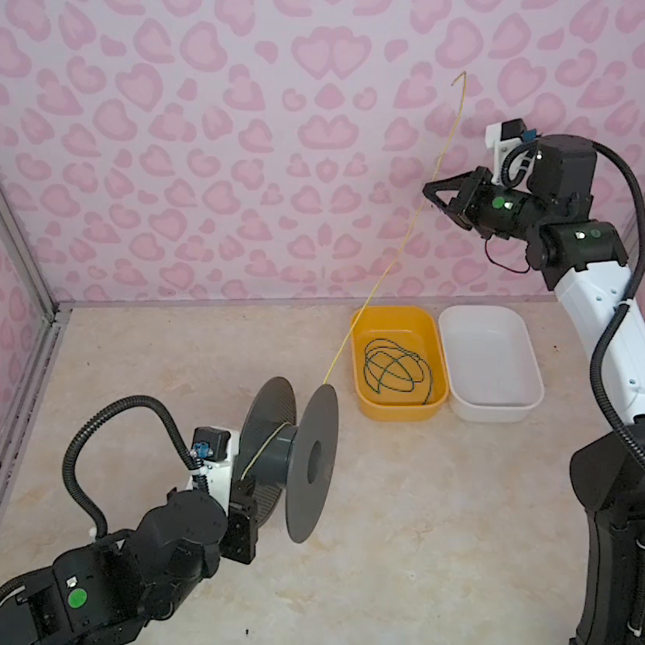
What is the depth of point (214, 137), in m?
0.989
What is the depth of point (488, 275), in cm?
121.9
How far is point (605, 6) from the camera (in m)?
0.839
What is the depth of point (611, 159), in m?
0.725
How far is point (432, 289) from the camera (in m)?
1.248
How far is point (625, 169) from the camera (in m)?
0.712
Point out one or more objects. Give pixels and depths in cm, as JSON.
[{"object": "yellow plastic bin", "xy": [399, 370], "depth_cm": 111.8}, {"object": "white plastic bin", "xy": [486, 346], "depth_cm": 118.6}, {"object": "green cable", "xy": [390, 365], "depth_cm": 110.8}]
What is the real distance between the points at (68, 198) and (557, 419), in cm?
98.3
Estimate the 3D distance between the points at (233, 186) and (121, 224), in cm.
23.2
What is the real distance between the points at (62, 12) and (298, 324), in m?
0.664
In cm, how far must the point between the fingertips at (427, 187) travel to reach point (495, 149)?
10.6
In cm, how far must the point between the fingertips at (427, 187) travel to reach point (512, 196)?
13.7
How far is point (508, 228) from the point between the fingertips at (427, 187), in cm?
15.0
